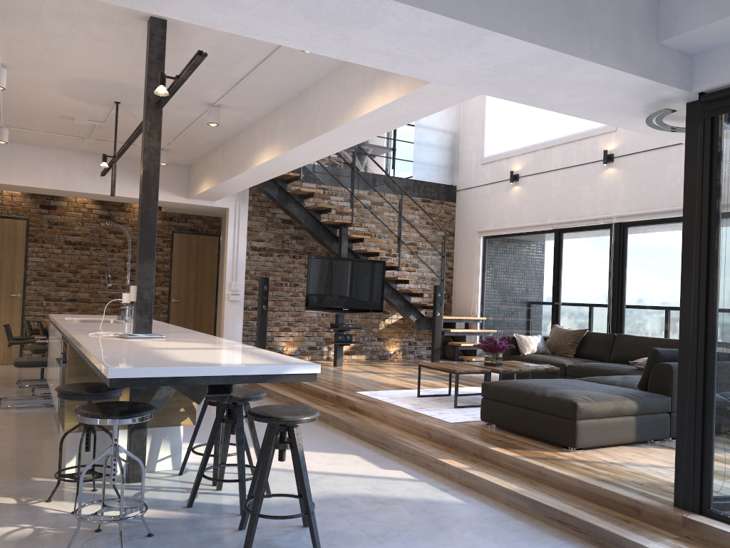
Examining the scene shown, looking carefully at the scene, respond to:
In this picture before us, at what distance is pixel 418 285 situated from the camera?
1045 cm

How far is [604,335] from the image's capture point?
7432 mm

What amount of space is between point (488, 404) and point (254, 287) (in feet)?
16.1

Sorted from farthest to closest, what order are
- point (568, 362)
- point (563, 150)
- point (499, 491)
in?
point (563, 150)
point (568, 362)
point (499, 491)

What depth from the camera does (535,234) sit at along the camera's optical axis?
9.22 metres

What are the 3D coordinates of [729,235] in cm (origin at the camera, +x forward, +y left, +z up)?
(305, -176, 23)

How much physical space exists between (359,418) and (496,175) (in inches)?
219

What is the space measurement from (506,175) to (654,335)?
3430 millimetres

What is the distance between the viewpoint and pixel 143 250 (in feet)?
12.7

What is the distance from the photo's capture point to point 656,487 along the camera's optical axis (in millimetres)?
3516

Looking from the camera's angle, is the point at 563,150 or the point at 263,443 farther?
the point at 563,150

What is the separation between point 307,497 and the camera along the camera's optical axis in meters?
2.96

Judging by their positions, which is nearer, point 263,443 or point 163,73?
point 263,443

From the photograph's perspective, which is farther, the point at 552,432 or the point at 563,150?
the point at 563,150

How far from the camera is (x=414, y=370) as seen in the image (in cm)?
874

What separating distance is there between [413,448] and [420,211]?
20.8 ft

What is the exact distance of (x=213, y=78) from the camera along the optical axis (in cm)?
501

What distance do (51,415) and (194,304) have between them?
187 inches

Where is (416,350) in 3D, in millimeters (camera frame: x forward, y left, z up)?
(10430, -853, -1104)

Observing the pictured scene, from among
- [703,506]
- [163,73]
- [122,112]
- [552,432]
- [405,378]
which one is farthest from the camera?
[405,378]

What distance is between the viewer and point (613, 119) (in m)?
3.57

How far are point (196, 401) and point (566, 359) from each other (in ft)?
18.1

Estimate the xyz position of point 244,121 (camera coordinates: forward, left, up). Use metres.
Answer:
(6.23, 1.19, 1.60)
